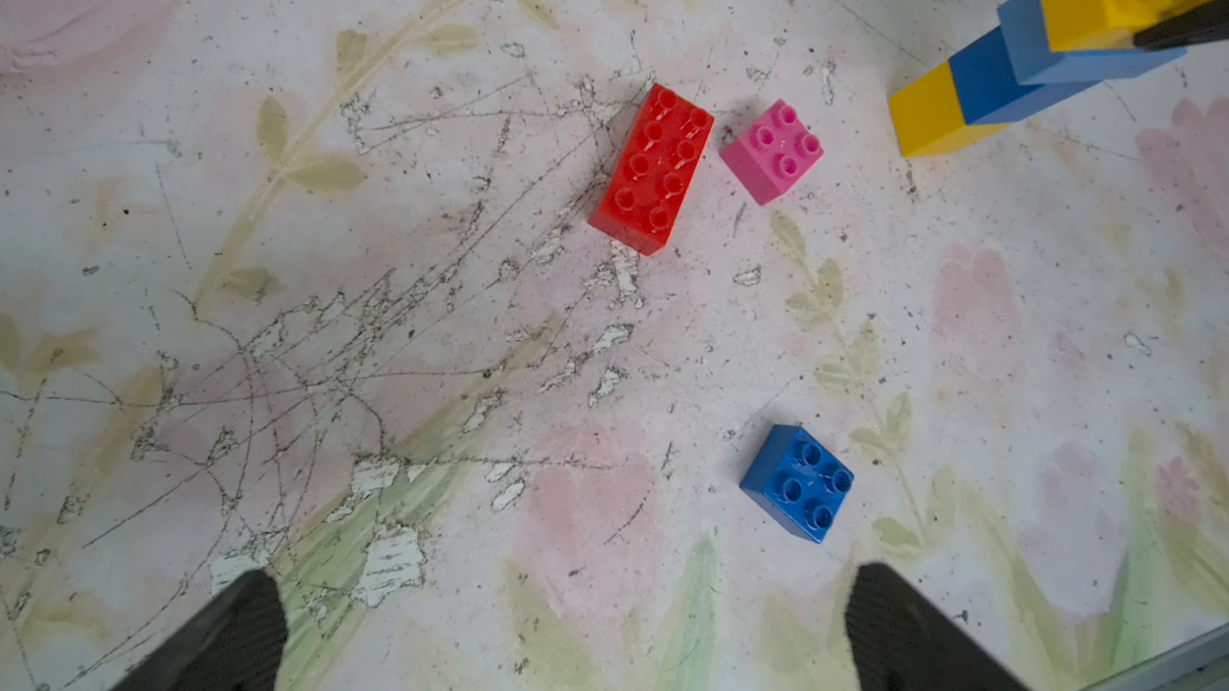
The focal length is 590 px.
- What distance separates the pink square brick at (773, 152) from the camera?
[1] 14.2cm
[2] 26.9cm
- 2
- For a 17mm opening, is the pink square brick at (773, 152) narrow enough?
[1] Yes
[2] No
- 2
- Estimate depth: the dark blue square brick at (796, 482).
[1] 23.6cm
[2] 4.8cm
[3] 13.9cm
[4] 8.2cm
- 1
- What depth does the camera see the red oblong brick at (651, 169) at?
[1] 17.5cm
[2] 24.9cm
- 2
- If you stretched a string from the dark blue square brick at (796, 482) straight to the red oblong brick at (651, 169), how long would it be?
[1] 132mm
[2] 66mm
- 1
